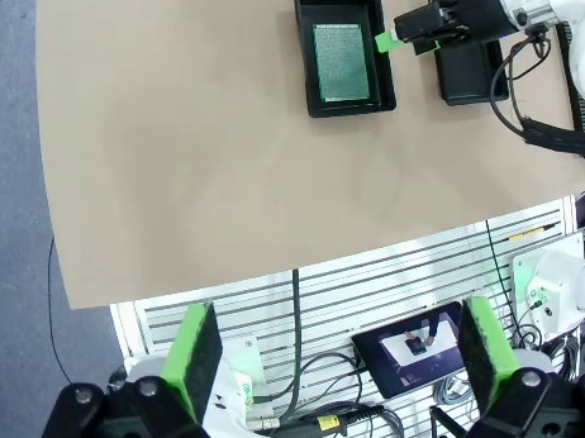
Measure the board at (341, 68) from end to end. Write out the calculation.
Physical span ~ 11.9 cm
Edge pixels: (336, 24), (346, 100)
Span in pixels = sqrt((346 - 336)**2 + (100 - 24)**2) = 77 px
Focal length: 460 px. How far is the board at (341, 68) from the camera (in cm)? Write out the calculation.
Distance from the camera = focal length * physical span / span in pixels = 460 * 11.9 / 77 = 71.1 cm
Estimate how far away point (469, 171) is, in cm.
76.5
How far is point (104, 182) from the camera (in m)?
0.558
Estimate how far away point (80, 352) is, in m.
1.258
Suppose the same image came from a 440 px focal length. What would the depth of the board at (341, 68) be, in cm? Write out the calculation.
Distance from the camera = focal length * physical span / span in pixels = 440 * 11.9 / 77 = 68.0 cm
